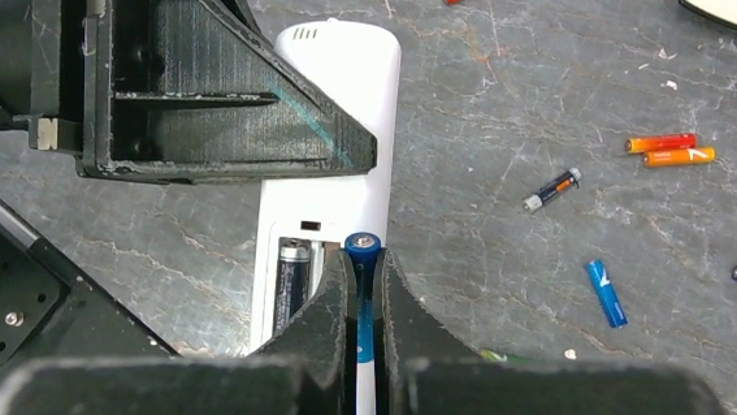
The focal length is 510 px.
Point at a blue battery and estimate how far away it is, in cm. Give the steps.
Position in the image: (597, 269)
Opposite edges: (592, 262), (619, 325)
Size in pixels = sqrt((619 - 592)^2 + (325 - 262)^2) = 69 px
Real size: about 4.1 cm
Distance from the camera = focal length * real size / size in pixels = 510 * 4.1 / 69 = 30.3 cm
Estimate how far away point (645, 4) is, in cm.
37.6
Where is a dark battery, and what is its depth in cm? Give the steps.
Position in the image: (293, 256)
Opposite edges: (275, 285), (308, 287)
Size in pixels = sqrt((308 - 275)^2 + (287 - 285)^2) = 33 px
Real size: about 1.1 cm
Distance from the camera = focal length * real size / size in pixels = 510 * 1.1 / 33 = 17.0 cm
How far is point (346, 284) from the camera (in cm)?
11.8
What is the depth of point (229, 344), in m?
0.34
